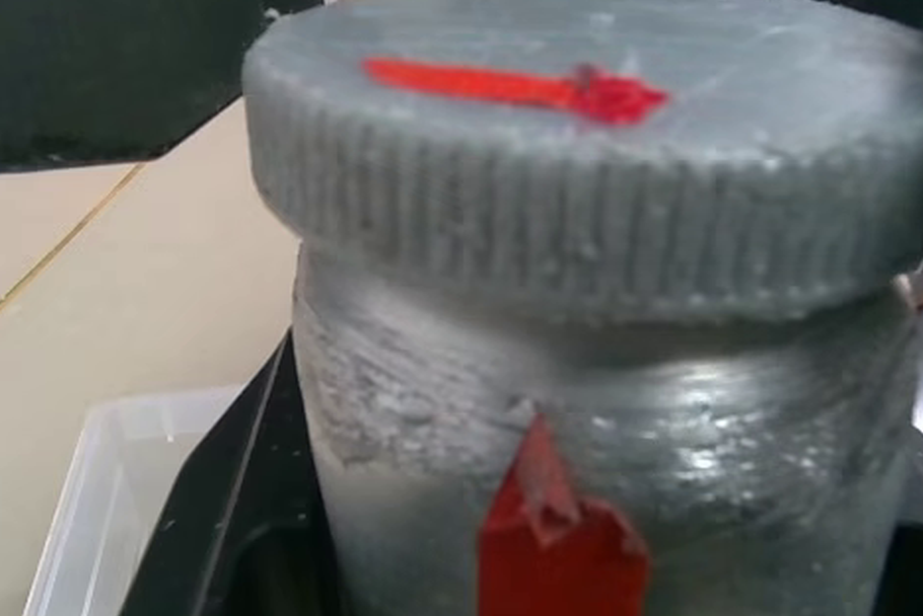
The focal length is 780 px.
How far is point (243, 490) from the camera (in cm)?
6.3
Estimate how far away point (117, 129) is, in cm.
6.5
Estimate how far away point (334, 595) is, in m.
0.06
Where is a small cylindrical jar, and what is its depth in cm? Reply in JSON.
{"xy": [720, 233], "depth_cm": 5.1}
